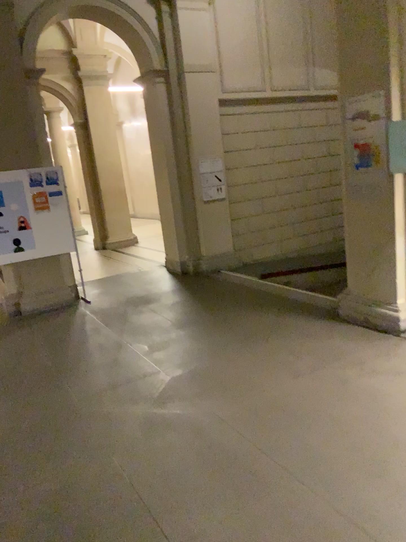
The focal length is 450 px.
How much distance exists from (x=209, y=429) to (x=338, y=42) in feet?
11.3

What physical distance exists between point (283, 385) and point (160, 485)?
1276mm

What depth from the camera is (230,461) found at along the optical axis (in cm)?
253

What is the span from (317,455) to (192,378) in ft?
4.43

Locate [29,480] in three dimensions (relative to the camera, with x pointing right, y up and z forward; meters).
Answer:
(-1.00, -1.24, 2.59)

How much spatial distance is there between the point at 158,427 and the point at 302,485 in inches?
41.8

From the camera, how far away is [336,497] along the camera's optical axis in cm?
217

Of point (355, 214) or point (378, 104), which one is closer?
point (378, 104)

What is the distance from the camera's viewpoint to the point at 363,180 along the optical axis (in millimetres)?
4047

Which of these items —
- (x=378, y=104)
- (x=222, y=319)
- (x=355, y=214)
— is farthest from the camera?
(x=222, y=319)

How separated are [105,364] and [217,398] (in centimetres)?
132

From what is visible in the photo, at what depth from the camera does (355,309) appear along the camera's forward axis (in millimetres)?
4418

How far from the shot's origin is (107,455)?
2736 mm

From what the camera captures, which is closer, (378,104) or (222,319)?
(378,104)

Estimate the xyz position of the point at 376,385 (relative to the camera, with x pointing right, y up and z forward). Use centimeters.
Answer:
(124, -85, 318)

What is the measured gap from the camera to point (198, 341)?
174 inches

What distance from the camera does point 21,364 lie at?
4359mm

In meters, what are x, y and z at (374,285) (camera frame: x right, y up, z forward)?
(1.61, -0.19, 4.20)

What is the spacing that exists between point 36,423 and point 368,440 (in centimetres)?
225

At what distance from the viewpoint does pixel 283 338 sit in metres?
4.23

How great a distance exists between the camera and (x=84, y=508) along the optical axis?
2303 millimetres

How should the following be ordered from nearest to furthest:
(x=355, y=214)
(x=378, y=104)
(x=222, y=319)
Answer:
1. (x=378, y=104)
2. (x=355, y=214)
3. (x=222, y=319)
